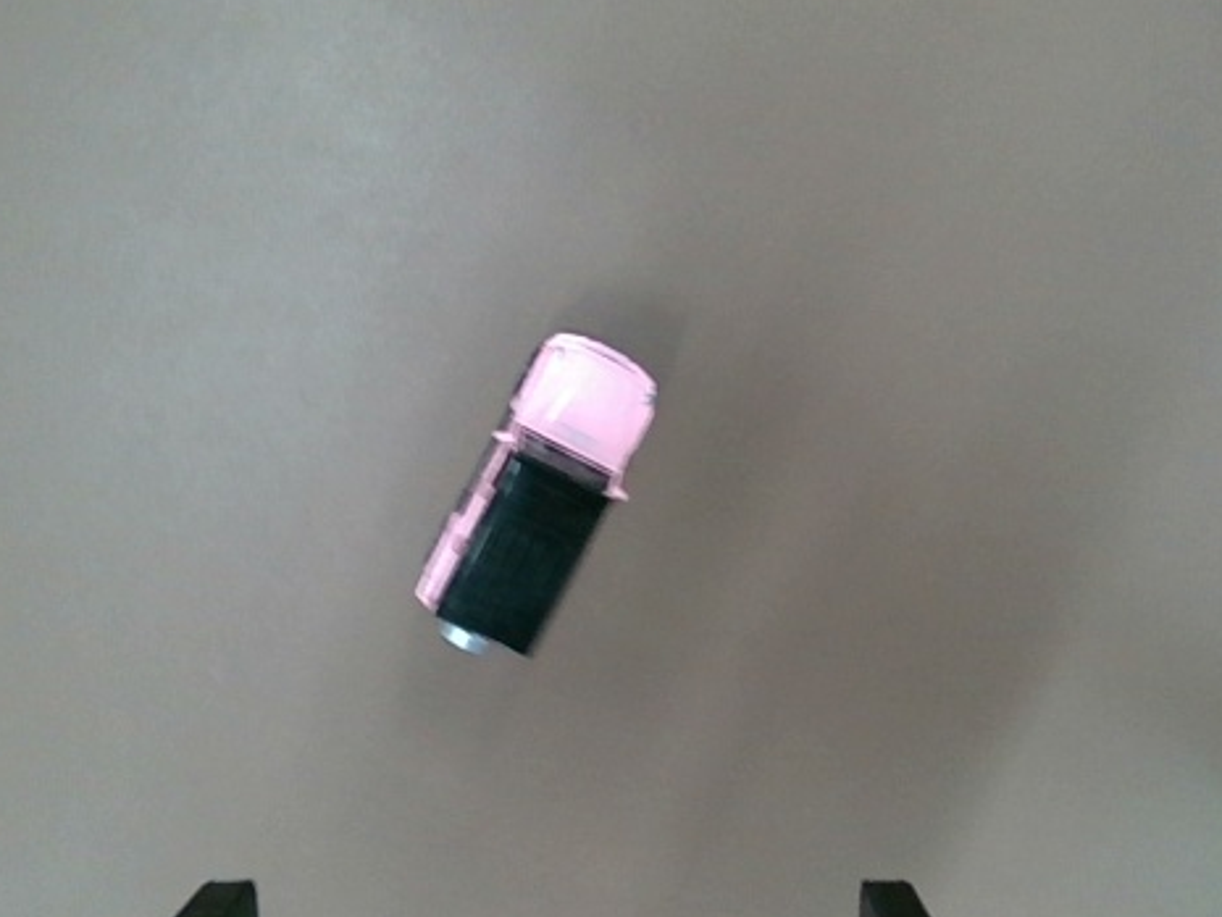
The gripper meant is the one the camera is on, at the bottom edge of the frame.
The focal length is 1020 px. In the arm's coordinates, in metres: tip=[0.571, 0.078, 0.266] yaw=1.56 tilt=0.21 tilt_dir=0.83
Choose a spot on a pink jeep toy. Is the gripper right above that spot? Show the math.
Pink jeep toy: at (516, 537)
Spot straight below the gripper: (501, 545)
Error right in the image ≈ 0.005 m
Error up in the image ≈ 0.003 m
Image right, in the arm's axes = (cos(yaw), sin(yaw)) = (cos(1.56), sin(1.56)) = (0.011, 1.000)
Image up, in the arm's axes = (-sin(yaw), cos(yaw)) = (-1.000, 0.011)
Move = error right * image right + error up * image up = 0.005 * (0.011, 1.000) + 0.003 * (-1.000, 0.011) = (-0.003, 0.005) m
New position = tip + move = (0.571, 0.078) + (-0.003, 0.005) = (0.568, 0.083) m
Length of the move = sqrt((-0.003)^2 + 0.005^2) = 0.006 m
Lined up (within 0.02 m)? 0.006 < 0.02, so yes
